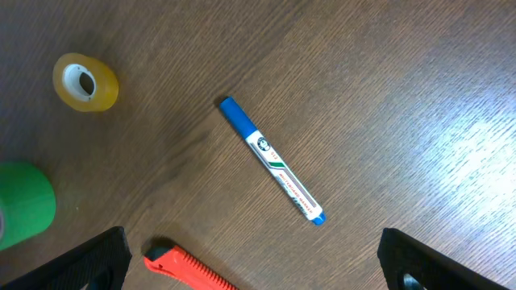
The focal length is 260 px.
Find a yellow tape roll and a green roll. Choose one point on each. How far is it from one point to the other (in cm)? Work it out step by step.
Yellow tape roll: pixel (90, 97), depth ≈ 24.8 cm
Green roll: pixel (27, 197), depth ≈ 26.4 cm
Offset across the image ≈ 12.4 cm
Depth offset = 26.4 - 24.8 = 1.6 cm
Distance = sqrt(offset across the image^2 + depth offset^2) = sqrt(12.4^2 + 1.6^2) = 12.5 cm
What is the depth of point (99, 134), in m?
0.272
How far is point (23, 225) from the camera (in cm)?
26.1
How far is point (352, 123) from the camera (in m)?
0.229
